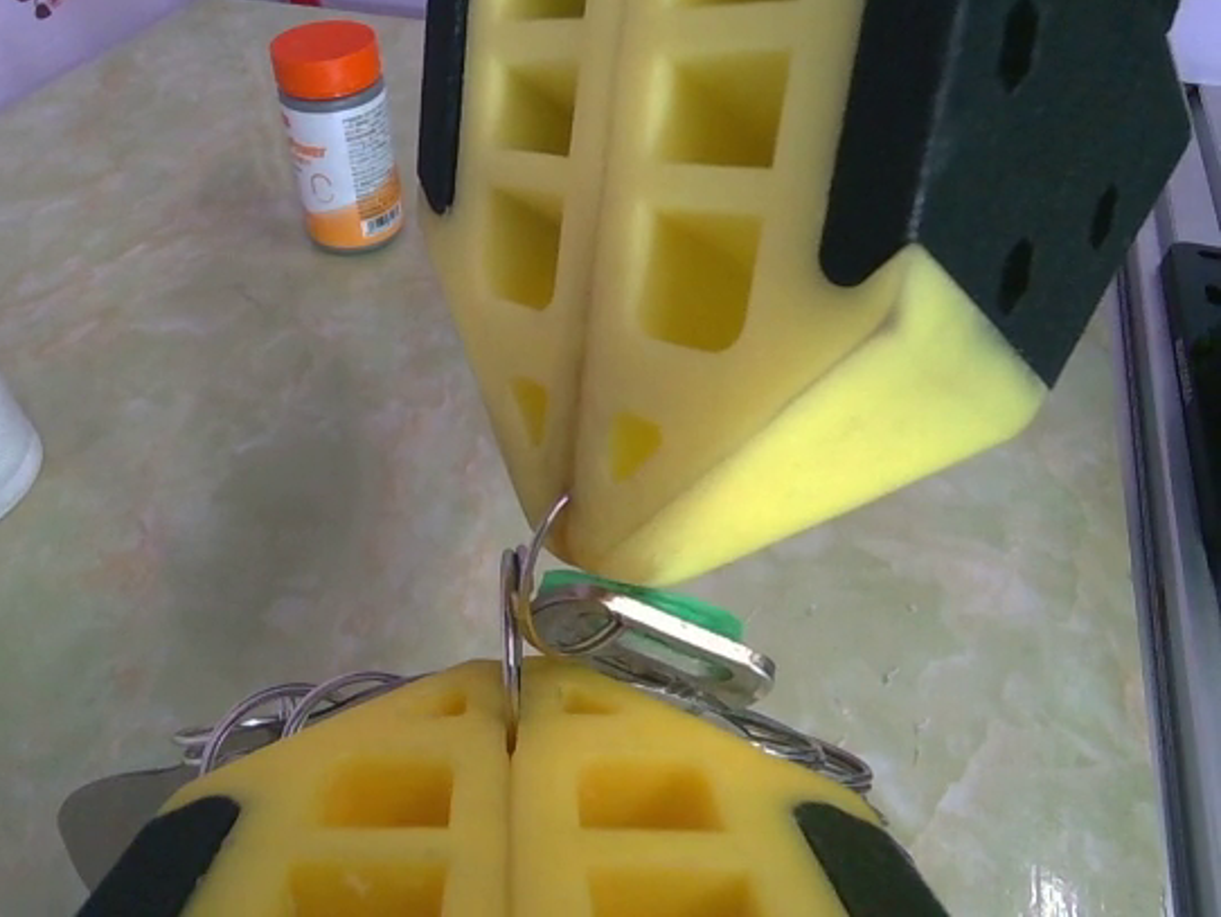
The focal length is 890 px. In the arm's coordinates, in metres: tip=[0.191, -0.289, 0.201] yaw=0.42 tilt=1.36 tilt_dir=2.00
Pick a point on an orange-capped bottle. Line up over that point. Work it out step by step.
Orange-capped bottle: pixel (336, 136)
Spot straight below the gripper: (510, 652)
Offset right in the picture ≈ -0.093 m
Offset up in the picture ≈ 0.348 m
Picture right, in the arm's axes = (cos(yaw), sin(yaw)) = (cos(0.42), sin(0.42)) = (0.913, 0.408)
Picture up, in the arm's axes = (-sin(yaw), cos(yaw)) = (-0.408, 0.913)
Move = offset right × picture right + offset up × picture up = -0.093 × (0.913, 0.408) + 0.348 × (-0.408, 0.913) = (-0.227, 0.280) m
Goal = tip + move = (0.191, -0.289) + (-0.227, 0.280) = (-0.036, -0.009) m
Length of the move = √((-0.227)² + 0.280²) = 0.360 m
Lined up before moving (within 0.02 m)? 0.360 ≥ 0.02, so no
